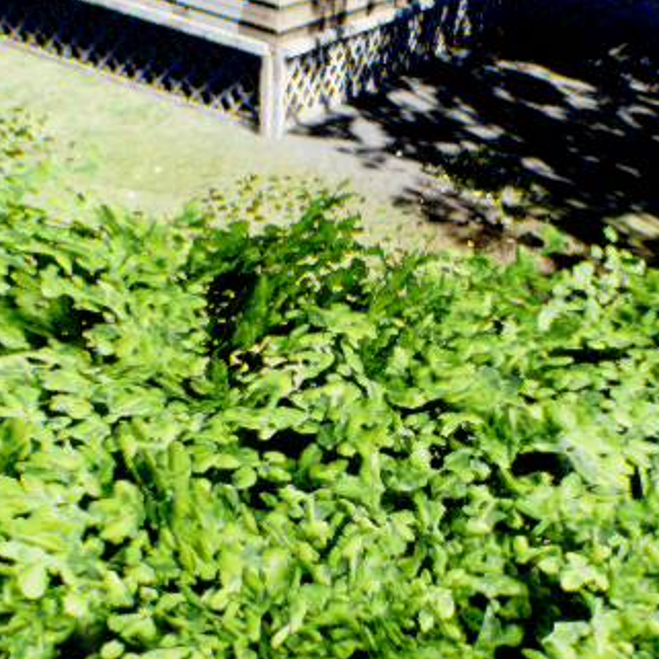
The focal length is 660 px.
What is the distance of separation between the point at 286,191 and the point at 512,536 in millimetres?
6511

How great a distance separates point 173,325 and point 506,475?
3.56 ft

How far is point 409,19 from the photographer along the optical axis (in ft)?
38.2

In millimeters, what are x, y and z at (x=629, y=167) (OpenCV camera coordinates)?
(4451, -2341, 9757)

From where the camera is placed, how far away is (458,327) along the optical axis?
212cm

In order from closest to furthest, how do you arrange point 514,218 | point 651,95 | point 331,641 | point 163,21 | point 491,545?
1. point 491,545
2. point 331,641
3. point 514,218
4. point 163,21
5. point 651,95

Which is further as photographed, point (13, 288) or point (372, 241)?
point (372, 241)

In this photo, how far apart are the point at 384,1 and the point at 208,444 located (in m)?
10.2

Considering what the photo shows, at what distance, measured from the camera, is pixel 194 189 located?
24.8 feet

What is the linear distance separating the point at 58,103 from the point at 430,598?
352 inches

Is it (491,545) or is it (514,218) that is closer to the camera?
(491,545)

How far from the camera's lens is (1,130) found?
8019 millimetres

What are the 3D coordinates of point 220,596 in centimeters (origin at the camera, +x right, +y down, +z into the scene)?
(-26, 64, 152)

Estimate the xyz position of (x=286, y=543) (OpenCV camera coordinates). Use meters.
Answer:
(-0.10, 0.52, 1.56)

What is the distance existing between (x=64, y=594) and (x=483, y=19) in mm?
16098

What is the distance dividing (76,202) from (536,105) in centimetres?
1075

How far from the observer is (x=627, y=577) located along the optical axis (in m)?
1.53

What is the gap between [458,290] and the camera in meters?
2.24

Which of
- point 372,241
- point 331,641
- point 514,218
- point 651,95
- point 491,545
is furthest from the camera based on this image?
point 651,95

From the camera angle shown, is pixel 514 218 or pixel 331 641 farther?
pixel 514 218

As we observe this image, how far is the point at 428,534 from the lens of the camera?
5.32 ft

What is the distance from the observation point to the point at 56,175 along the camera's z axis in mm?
2389

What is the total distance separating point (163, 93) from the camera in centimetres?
953
